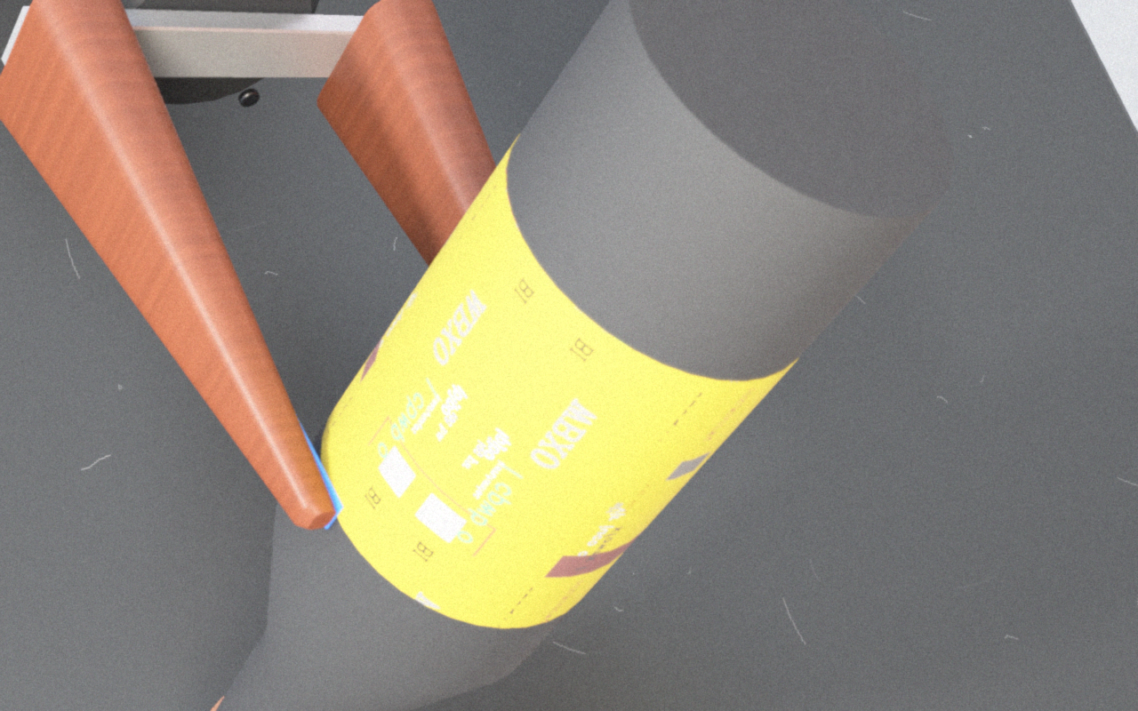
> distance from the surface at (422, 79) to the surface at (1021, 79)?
23 cm
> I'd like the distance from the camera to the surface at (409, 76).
42 cm
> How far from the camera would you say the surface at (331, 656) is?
37 cm
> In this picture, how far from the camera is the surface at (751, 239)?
28 cm
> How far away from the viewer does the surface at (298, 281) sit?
54 cm
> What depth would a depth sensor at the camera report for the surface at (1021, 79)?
57 cm
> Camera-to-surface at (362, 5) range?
58 cm
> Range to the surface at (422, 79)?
42 cm
